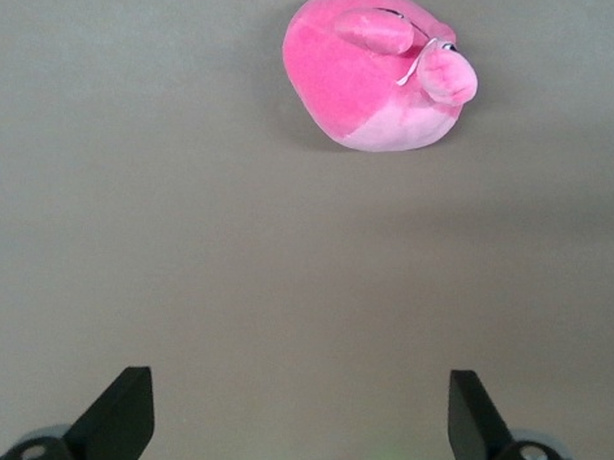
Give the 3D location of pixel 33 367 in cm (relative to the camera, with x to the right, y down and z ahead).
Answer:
(-36.7, 18.3, 69.8)

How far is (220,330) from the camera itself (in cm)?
66.2

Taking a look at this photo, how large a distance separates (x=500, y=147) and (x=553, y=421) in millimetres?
384

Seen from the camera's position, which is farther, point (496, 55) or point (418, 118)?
point (496, 55)

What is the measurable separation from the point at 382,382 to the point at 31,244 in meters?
0.481

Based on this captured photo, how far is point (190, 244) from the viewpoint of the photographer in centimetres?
63.0

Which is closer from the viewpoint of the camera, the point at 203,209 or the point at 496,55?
the point at 496,55

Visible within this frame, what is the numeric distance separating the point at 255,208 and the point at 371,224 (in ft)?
0.466

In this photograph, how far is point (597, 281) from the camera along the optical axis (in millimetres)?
608

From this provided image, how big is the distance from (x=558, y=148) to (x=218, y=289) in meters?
0.444

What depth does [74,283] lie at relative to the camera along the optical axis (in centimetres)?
65.7

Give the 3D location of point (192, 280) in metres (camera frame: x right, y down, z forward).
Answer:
(-0.143, 0.062, 0.644)

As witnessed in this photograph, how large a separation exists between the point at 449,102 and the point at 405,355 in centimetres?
37.4

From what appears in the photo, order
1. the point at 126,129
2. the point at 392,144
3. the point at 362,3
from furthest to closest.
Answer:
the point at 126,129, the point at 392,144, the point at 362,3

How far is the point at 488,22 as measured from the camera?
0.532 m

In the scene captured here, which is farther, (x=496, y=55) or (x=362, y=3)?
(x=496, y=55)

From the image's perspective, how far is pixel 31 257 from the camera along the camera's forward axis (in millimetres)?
651

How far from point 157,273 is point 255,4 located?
343 millimetres

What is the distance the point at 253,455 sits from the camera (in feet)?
2.351

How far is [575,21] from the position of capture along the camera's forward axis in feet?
1.723

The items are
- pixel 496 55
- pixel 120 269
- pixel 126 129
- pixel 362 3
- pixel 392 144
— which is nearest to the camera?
pixel 362 3

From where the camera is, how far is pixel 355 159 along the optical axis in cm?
58.4

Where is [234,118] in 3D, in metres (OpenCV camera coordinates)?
(-0.083, -0.128, 0.581)
